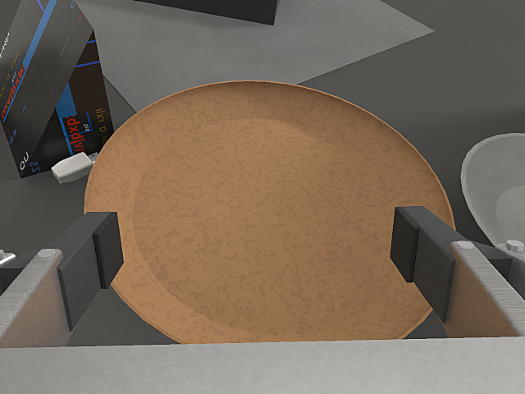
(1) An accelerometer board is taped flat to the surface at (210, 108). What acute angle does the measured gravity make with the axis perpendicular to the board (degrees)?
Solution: 32
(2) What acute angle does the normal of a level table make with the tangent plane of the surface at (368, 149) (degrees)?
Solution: 63
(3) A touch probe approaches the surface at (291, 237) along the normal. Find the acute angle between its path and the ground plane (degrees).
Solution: 90
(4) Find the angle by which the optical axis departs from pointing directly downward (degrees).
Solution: 41
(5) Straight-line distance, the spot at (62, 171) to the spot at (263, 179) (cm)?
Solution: 11.5
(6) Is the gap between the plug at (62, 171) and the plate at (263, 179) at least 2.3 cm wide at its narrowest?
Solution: Nope.
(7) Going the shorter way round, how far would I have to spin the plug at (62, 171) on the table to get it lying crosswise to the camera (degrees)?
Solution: 42
